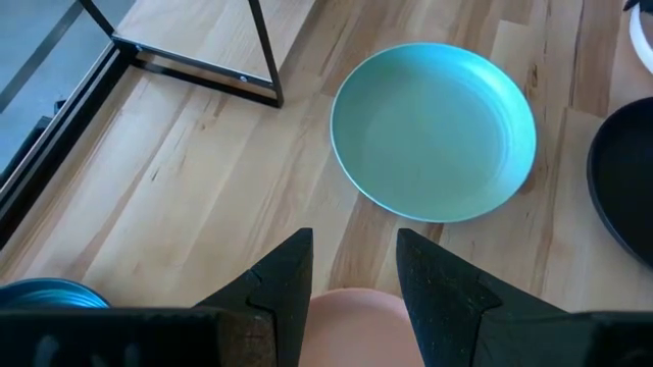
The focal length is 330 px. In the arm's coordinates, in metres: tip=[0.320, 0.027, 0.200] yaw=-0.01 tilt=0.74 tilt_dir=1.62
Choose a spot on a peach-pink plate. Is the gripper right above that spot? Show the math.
Peach-pink plate: at (359, 335)
Spot straight below the gripper: (353, 294)
Gap right in the image: about 0.005 m
Gap up in the image: about -0.036 m
Image right, in the arm's axes = (cos(yaw), sin(yaw)) = (cos(-0.01), sin(-0.01)) = (1.000, -0.010)
Image up, in the arm's axes = (-sin(yaw), cos(yaw)) = (0.010, 1.000)
Move = gap right * image right + gap up * image up = 0.005 * (1.000, -0.010) + (-0.036) * (0.010, 1.000) = (0.005, -0.036) m
Goal = tip + move = (0.320, 0.027) + (0.005, -0.036) = (0.325, -0.009) m
Distance to move = sqrt(0.005^2 + (-0.036)^2) = 0.036 m
Lined up (within 0.02 m)? 0.036 >= 0.02, so no
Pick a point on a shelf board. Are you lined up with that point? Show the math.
Shelf board: at (202, 30)
Spot straight below the gripper: (353, 294)
Gap right in the image: about -0.157 m
Gap up in the image: about 0.271 m
Image right, in the arm's axes = (cos(yaw), sin(yaw)) = (cos(-0.01), sin(-0.01)) = (1.000, -0.010)
Image up, in the arm's axes = (-sin(yaw), cos(yaw)) = (0.010, 1.000)
Move = gap right * image right + gap up * image up = -0.157 * (1.000, -0.010) + 0.271 * (0.010, 1.000) = (-0.154, 0.273) m
Goal = tip + move = (0.320, 0.027) + (-0.154, 0.273) = (0.166, 0.300) m
Distance to move = sqrt((-0.154)^2 + 0.273^2) = 0.313 m
Lined up (within 0.02 m)? 0.313 >= 0.02, so no
